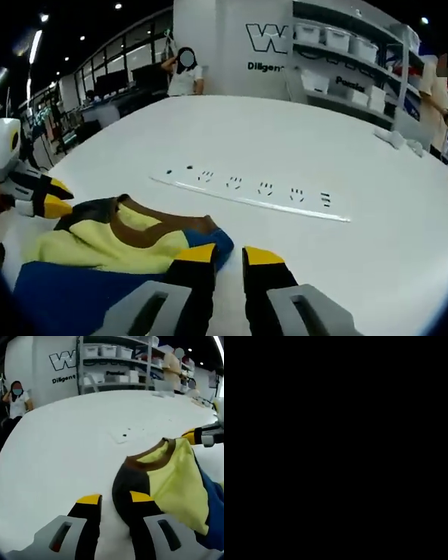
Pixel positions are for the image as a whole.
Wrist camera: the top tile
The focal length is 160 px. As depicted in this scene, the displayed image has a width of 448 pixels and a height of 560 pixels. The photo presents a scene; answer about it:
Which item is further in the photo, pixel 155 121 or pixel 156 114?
pixel 156 114

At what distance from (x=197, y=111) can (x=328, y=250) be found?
19.94 inches

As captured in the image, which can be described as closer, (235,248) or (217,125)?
(235,248)

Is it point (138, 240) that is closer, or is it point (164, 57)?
point (138, 240)

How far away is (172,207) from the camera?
7.09 inches

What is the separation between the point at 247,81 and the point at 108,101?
1.89m

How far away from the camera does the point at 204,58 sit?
1801mm

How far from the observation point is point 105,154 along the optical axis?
0.31 m

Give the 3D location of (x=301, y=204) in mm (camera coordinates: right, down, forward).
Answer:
(94, 44, 174)

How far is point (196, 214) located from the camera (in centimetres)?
17.2

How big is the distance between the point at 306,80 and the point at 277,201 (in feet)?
6.11

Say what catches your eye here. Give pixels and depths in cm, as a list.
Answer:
- white wall (225,36): 173.0 cm
- white power strip (252,191): 19.8 cm

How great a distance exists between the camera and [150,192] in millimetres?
203

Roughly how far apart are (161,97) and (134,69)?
2030 mm

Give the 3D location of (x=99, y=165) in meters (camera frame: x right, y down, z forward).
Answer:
(-0.271, -0.008, 0.271)

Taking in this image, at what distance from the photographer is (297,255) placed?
123mm

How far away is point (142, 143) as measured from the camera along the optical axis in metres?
0.33

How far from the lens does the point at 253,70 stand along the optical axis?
6.372ft
